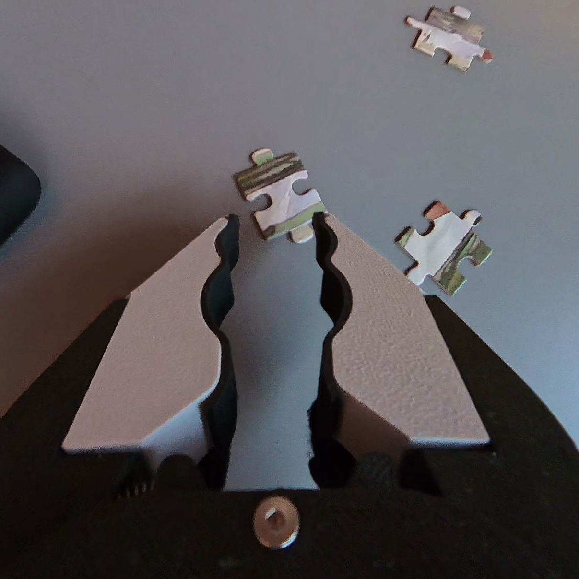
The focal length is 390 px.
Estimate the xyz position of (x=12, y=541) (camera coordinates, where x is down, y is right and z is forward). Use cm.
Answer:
(3.3, -3.7, 5.5)

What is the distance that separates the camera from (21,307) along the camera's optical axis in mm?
151

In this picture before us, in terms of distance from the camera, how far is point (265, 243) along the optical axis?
168mm

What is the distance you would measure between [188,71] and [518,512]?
0.657 feet

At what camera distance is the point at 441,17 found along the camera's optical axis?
0.663 ft

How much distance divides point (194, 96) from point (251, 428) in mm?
150

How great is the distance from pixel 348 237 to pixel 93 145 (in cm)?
12.6

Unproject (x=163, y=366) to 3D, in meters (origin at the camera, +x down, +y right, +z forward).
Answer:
(0.015, -0.025, 0.078)

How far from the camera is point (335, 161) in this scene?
17.9cm

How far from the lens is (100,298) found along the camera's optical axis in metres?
0.155

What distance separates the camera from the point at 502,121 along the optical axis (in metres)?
0.195

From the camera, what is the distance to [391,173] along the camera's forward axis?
182 millimetres

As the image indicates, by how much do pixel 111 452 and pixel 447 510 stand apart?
5.1cm

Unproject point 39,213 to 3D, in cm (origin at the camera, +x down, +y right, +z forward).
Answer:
(-3.3, -10.6, 15.8)

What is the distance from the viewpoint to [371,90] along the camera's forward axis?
18.9 cm

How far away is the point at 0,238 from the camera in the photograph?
0.479ft
